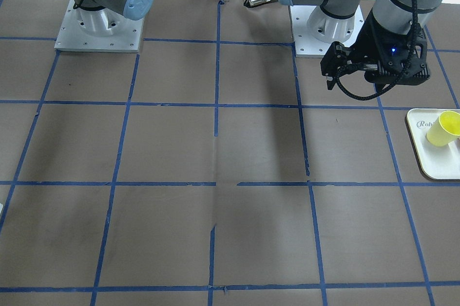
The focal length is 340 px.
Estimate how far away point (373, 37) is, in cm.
49.3
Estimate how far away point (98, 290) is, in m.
0.72
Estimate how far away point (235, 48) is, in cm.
108.4
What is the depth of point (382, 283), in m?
0.75
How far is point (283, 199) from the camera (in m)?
0.84
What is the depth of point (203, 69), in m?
1.03
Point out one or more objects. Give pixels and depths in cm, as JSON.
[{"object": "cream plastic tray", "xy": [445, 162], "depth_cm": 91.0}, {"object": "yellow cup", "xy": [450, 125], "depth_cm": 92.2}]
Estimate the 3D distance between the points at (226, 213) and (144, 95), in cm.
42.4
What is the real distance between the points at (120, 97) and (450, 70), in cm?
102.6
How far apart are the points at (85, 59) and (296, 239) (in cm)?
80.5
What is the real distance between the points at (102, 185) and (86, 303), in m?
0.26
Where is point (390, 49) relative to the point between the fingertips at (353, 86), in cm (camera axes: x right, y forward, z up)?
0.3, -15.0, 3.2
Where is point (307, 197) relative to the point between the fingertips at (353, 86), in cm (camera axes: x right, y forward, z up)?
-4.6, 21.1, -24.8
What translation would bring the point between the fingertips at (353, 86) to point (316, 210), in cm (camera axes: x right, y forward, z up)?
-2.5, 19.8, -27.8
